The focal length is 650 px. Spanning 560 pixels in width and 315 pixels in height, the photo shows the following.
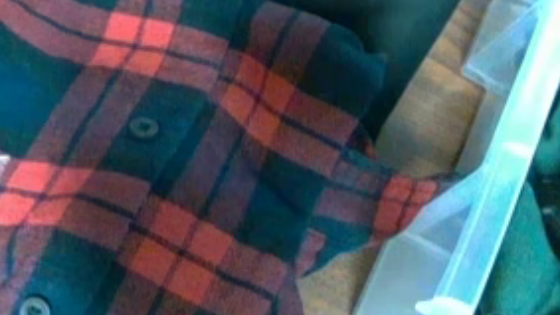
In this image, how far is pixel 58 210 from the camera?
0.232 meters

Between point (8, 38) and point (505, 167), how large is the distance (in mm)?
199

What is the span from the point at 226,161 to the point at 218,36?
0.053 m

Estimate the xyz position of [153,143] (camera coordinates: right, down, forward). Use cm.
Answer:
(-4.9, -0.6, 24.7)

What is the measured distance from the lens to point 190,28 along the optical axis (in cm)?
26.5

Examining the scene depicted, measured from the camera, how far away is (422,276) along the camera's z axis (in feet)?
0.841

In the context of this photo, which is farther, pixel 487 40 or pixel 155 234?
pixel 487 40

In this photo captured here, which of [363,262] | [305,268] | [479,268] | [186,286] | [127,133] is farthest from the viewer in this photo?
[363,262]

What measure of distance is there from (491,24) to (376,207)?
149 millimetres

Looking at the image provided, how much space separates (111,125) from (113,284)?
6.1 centimetres

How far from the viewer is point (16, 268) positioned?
0.228 metres

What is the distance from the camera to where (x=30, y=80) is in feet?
0.832

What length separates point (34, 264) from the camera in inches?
8.95

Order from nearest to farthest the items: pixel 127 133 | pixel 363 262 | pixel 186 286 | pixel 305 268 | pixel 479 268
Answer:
pixel 479 268 < pixel 186 286 < pixel 127 133 < pixel 305 268 < pixel 363 262

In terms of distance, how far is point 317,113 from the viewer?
257mm

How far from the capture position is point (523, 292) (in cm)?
26.6

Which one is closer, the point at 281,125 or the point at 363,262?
the point at 281,125

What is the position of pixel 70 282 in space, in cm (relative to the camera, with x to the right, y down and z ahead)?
(-7.4, 4.4, 22.6)

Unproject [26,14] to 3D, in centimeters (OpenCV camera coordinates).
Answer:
(-11.0, -6.1, 26.8)

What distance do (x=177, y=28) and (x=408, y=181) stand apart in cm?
11.7

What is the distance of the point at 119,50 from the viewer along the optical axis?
266mm

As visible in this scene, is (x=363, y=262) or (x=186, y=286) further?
(x=363, y=262)

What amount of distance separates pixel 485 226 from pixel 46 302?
15.0 centimetres
